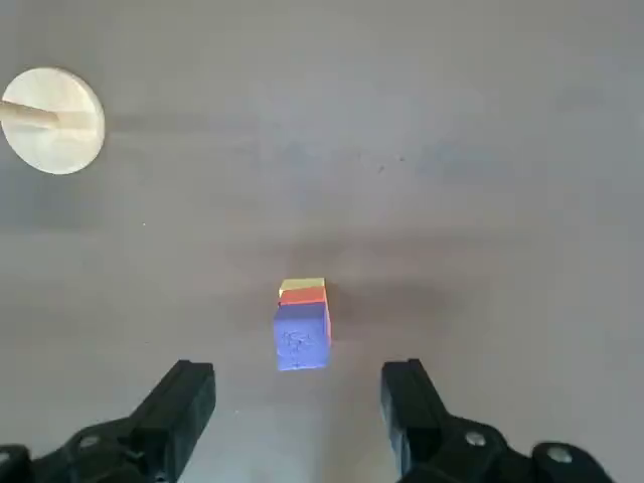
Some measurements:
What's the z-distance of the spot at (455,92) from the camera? The spot at (455,92) sits about 21.8 in away.
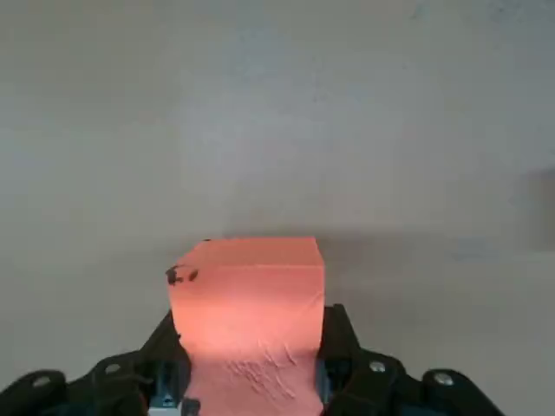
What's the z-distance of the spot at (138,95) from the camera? The spot at (138,95) sits about 9.7 in away.
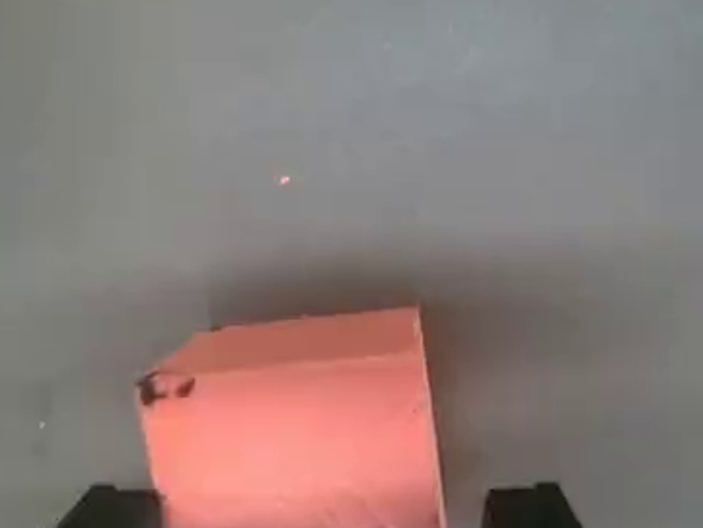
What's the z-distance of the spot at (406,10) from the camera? The spot at (406,10) sits about 7.9 in away.
